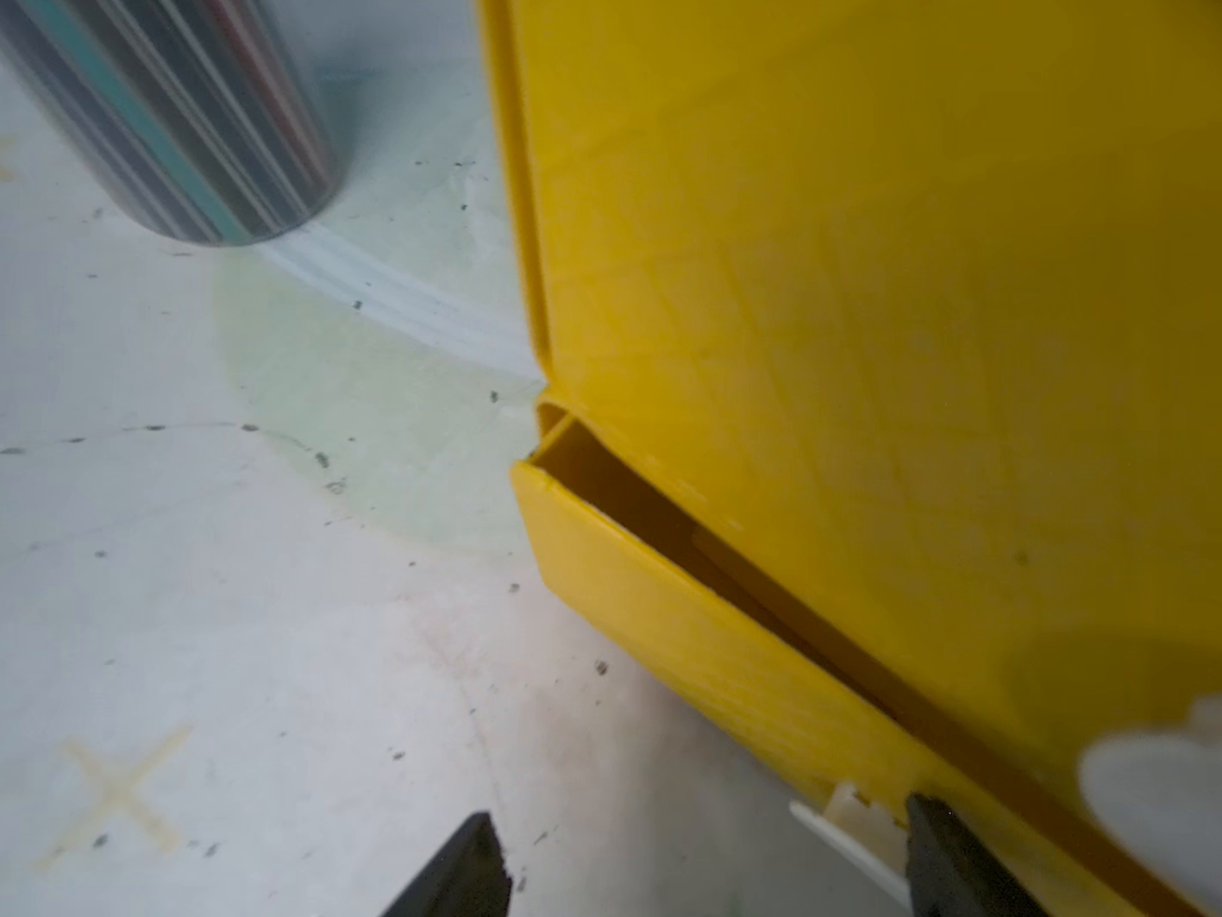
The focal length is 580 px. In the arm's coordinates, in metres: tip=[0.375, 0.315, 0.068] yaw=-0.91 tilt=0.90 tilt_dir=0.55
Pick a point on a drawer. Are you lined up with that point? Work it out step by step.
Drawer: pixel (929, 274)
Where the gripper would land if it went straight down: (680, 818)
Gap right in the picture: about 0.006 m
Gap up in the picture: about 0.045 m
Picture right, in the arm's axes = (cos(yaw), sin(yaw)) = (cos(-0.91), sin(-0.91)) = (0.614, -0.790)
Picture up, in the arm's axes = (-sin(yaw), cos(yaw)) = (0.790, 0.614)
Move = gap right * picture right + gap up * picture up = 0.006 * (0.614, -0.790) + 0.045 * (0.790, 0.614) = (0.039, 0.023) m
New position = tip + move = (0.375, 0.315) + (0.039, 0.023) = (0.414, 0.338) m
Distance to move = sqrt(0.039^2 + 0.023^2) = 0.045 m
Lined up (within 0.02 m)? 0.045 >= 0.02, so no
